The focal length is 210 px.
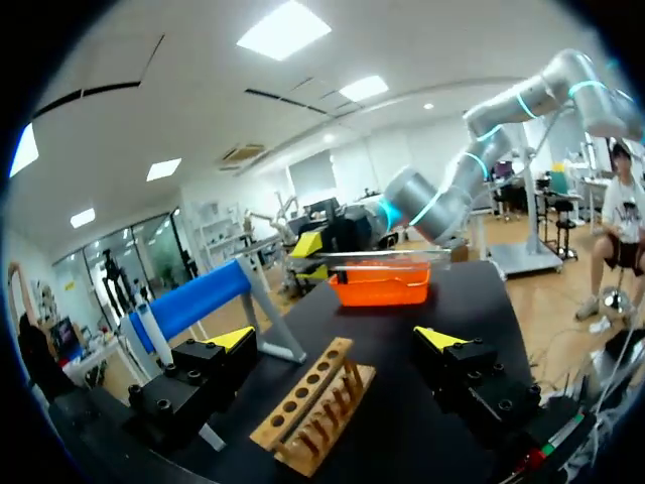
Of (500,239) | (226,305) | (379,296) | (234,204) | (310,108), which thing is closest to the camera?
(379,296)

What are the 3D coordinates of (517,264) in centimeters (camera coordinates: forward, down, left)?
(155.6, 12.2, -184.2)

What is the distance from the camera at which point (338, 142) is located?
499.5 centimetres

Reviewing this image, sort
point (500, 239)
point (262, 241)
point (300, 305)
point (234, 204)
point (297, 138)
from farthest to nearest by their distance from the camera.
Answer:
1. point (234, 204)
2. point (297, 138)
3. point (262, 241)
4. point (500, 239)
5. point (300, 305)

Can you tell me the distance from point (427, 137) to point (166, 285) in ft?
24.347

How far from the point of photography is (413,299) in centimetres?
54.6

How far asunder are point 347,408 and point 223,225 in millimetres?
5015

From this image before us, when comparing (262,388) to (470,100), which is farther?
(470,100)

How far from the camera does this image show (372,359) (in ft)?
1.316

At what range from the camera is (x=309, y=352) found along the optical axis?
0.480 meters

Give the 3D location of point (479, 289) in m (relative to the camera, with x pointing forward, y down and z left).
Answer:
(0.494, 0.105, -0.408)

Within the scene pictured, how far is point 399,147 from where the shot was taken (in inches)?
179.18

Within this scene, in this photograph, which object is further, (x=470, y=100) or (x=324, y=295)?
(x=470, y=100)

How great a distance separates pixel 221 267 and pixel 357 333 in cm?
35.3

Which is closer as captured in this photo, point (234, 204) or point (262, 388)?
point (262, 388)

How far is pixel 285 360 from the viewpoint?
0.469 m

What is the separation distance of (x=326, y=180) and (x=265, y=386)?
19.216 feet

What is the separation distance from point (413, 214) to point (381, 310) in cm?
28.8

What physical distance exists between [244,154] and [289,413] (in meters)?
4.713

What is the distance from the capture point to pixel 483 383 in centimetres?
4.8

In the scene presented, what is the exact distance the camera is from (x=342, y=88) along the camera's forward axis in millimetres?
2367

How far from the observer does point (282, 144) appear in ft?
13.712

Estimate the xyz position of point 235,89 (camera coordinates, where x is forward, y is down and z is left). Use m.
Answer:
(1.646, -1.782, 1.071)
